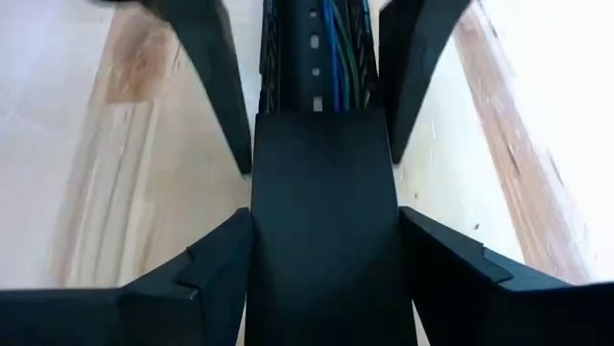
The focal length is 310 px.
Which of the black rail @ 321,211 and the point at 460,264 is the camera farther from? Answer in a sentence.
In terms of distance to the camera, between the black rail @ 321,211 and the point at 460,264 the larger belongs to the black rail @ 321,211.
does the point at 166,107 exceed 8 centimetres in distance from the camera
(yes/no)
Yes
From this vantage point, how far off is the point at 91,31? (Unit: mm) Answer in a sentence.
The camera sees the point at 91,31 at a depth of 208 millimetres.
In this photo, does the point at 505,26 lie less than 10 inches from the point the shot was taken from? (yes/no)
Yes
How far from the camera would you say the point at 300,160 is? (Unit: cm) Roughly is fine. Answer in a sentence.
The point at 300,160 lies at roughly 10 centimetres from the camera.
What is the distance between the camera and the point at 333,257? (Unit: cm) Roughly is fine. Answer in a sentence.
From where the picture was taken, the point at 333,257 is about 9 centimetres away.
